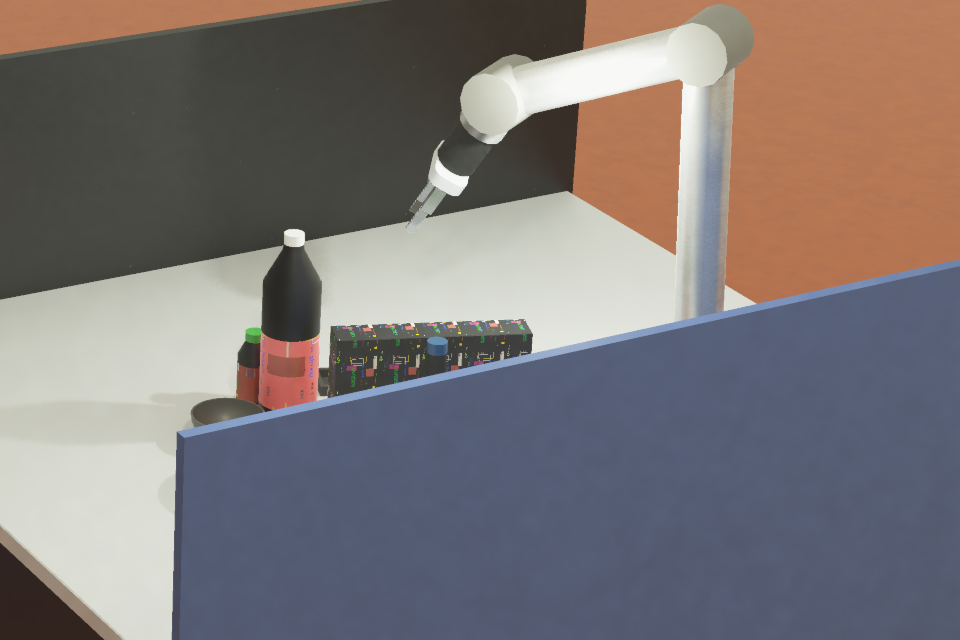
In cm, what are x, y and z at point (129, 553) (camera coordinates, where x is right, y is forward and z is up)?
(-48.7, 482.4, -32.5)

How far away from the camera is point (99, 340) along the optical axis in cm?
547.3

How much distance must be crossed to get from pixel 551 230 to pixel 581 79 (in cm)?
87.4

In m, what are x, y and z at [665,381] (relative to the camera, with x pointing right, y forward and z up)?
(0.254, 4.745, -0.084)

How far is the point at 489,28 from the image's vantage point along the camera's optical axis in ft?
19.50

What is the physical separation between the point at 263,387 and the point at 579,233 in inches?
38.74

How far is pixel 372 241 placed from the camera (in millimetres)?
5909

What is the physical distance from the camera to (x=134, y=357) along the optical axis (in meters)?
5.42

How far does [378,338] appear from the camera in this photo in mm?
5077

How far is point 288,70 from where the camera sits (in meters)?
5.74

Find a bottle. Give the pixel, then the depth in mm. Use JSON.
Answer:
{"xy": [290, 328], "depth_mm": 5124}

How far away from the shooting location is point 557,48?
604.3 centimetres

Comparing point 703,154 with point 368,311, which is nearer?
point 703,154

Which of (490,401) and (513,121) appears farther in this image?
(513,121)

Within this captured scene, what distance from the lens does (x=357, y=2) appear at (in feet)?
18.98

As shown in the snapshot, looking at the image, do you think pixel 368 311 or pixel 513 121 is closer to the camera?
pixel 513 121

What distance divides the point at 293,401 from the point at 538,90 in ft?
1.94

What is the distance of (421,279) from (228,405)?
0.66m
